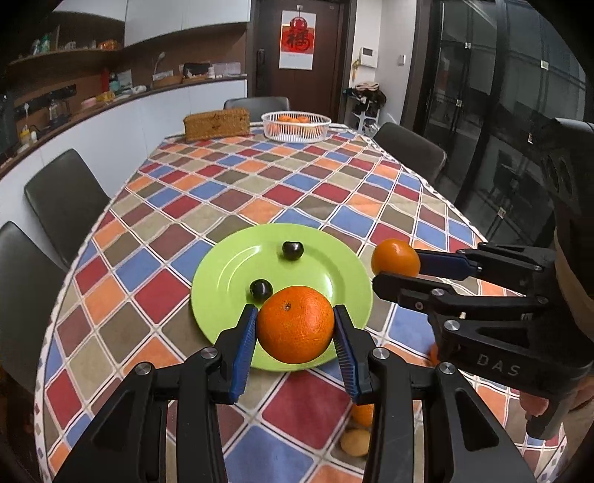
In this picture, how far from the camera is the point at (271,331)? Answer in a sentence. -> The z-distance from the camera to the point at (271,331) is 3.8 in.
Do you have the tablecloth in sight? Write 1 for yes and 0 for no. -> 1
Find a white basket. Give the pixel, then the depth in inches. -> (296,127), 28.3 in
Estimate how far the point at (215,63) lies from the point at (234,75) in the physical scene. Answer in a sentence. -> The point at (234,75) and the point at (215,63) are 9.4 in apart.
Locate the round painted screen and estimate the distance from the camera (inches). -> I can't tell, because I don't see any round painted screen.
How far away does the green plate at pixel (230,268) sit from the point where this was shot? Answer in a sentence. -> The estimated depth of the green plate at pixel (230,268) from the camera is 11.6 in.
